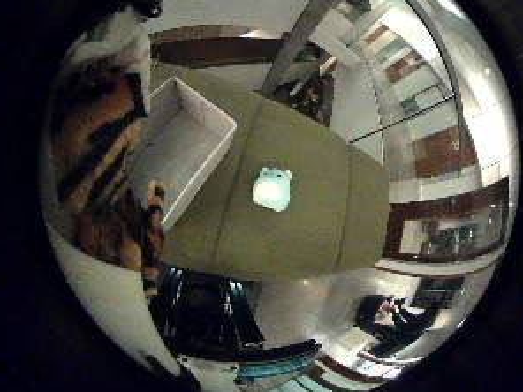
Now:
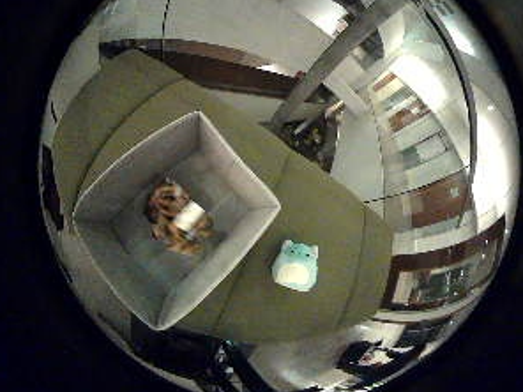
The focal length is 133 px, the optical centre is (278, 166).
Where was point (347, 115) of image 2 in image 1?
[341, 71]
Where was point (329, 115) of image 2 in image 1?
[323, 73]
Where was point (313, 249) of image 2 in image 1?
[285, 171]
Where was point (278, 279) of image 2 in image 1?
[255, 198]
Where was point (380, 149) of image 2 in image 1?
[378, 101]
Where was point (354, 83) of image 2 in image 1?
[344, 38]
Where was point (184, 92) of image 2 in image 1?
[164, 69]
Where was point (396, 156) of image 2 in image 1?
[395, 107]
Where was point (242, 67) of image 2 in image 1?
[225, 39]
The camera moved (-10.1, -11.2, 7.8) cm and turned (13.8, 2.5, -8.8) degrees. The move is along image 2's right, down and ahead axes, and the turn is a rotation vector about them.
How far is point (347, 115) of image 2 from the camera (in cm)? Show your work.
In image 1: (341, 71)
Lens distortion: too large to triangulate
Estimated depth: about 497.4 cm
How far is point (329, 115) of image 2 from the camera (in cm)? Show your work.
In image 1: (323, 73)
Lens distortion: too large to triangulate
Estimated depth: about 556.8 cm
